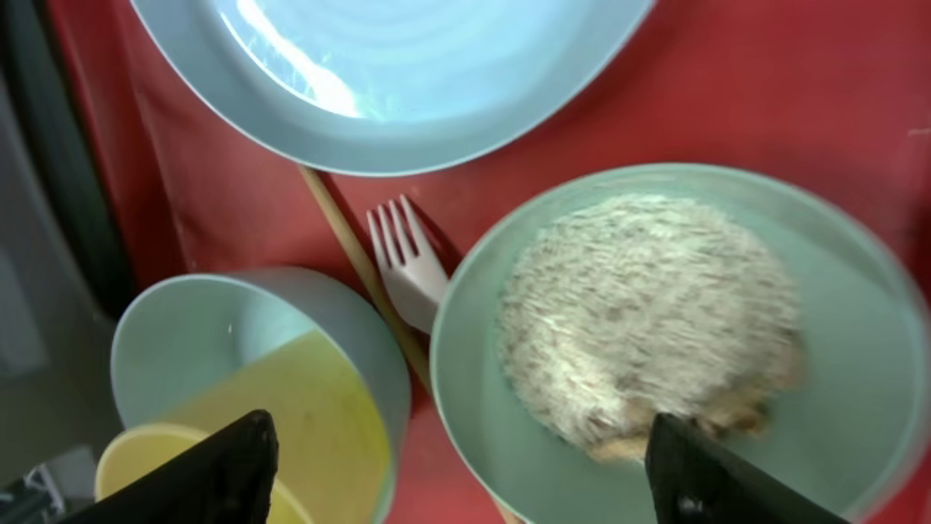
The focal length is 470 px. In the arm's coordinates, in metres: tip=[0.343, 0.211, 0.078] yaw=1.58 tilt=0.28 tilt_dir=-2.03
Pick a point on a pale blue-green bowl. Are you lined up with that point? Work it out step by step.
Pale blue-green bowl: pixel (845, 441)
Where the gripper would land: (517, 297)
Offset right in the picture ≈ 0.095 m
Offset up in the picture ≈ -0.022 m
Picture right, in the arm's axes = (cos(yaw), sin(yaw)) = (cos(1.58), sin(1.58)) = (-0.009, 1.000)
Picture up, in the arm's axes = (-sin(yaw), cos(yaw)) = (-1.000, -0.009)
Move = offset right × picture right + offset up × picture up = 0.095 × (-0.009, 1.000) + (-0.022) × (-1.000, -0.009) = (0.021, 0.095) m
Goal = tip + move = (0.343, 0.211) + (0.021, 0.095) = (0.364, 0.306) m
Length of the move = √(0.021² + 0.095²) = 0.097 m
Lined up (within 0.02 m)? 0.097 ≥ 0.02, so no
